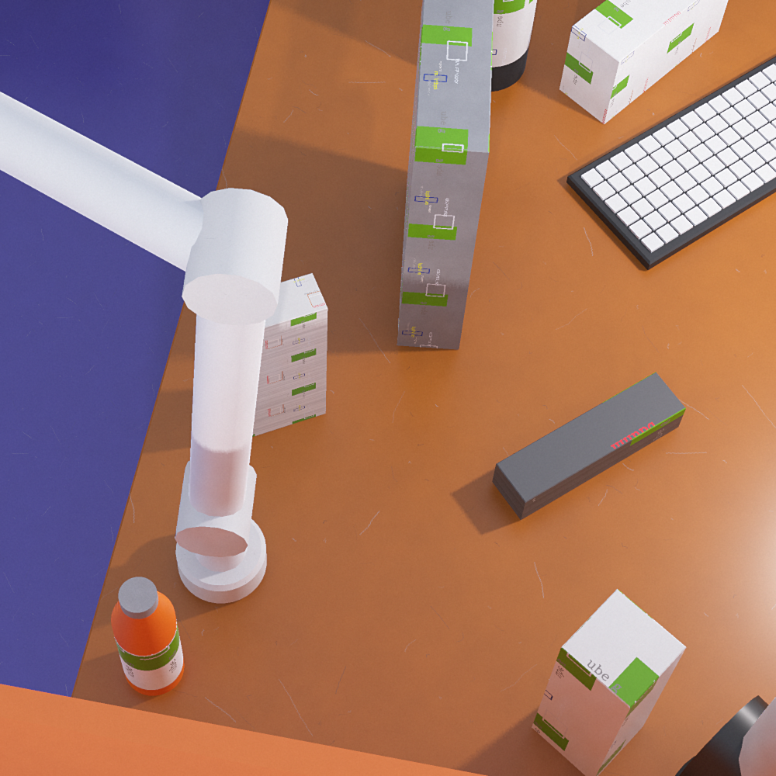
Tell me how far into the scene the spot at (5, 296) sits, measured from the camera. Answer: 8.4ft
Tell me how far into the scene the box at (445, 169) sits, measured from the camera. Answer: 4.5ft
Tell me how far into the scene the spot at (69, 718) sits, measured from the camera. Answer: 3.3ft
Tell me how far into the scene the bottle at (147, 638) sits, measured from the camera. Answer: 4.4ft
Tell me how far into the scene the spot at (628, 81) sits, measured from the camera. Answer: 5.6ft
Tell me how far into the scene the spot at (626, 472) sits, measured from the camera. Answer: 5.1ft
